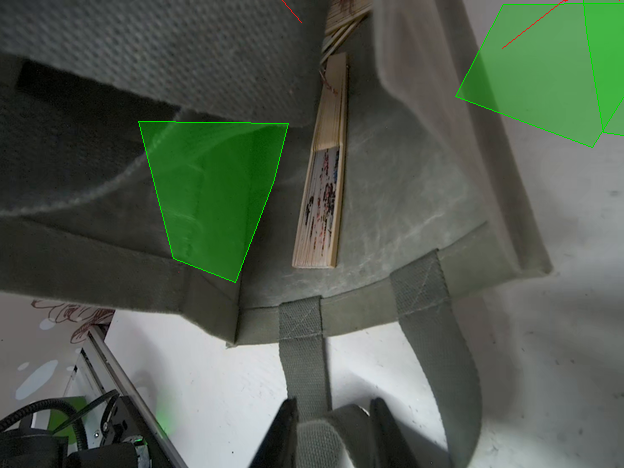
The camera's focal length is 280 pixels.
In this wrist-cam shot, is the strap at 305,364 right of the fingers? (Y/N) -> N
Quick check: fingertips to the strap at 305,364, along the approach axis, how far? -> 0.099 m.
